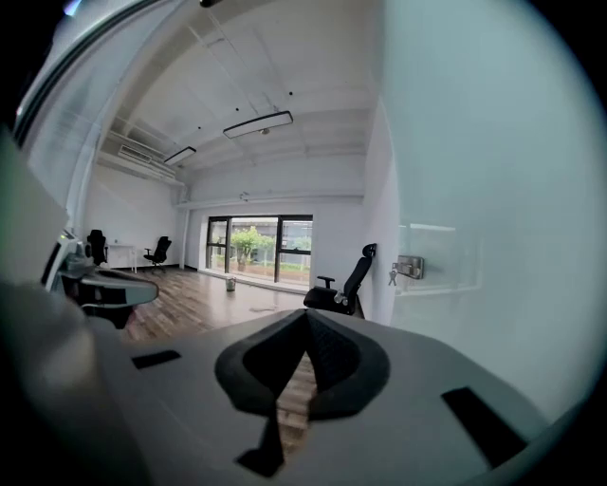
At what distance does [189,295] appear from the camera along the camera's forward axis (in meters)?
2.248

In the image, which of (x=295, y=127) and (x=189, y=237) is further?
(x=189, y=237)

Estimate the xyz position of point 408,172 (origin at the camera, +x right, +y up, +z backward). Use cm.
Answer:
(48.7, 31.4, -53.6)

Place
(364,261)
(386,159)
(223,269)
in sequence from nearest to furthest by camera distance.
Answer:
1. (386,159)
2. (364,261)
3. (223,269)

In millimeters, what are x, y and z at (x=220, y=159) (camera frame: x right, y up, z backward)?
(-2482, 2400, -3591)

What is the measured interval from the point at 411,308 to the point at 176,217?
640.3cm

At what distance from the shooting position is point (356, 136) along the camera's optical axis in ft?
8.142

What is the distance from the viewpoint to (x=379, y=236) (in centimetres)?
147.2

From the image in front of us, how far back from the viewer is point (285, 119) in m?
1.739

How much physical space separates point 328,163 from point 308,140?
27.72 inches

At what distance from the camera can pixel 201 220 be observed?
421.0 centimetres

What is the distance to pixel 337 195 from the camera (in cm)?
270.7

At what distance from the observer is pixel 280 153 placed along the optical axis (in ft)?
10.679

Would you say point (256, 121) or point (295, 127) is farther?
point (295, 127)

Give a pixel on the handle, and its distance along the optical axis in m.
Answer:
[411, 268], 0.444 m

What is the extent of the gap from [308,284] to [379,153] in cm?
307.2

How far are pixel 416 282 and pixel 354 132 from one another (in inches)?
122.23

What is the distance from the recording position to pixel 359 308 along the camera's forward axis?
7.653 ft
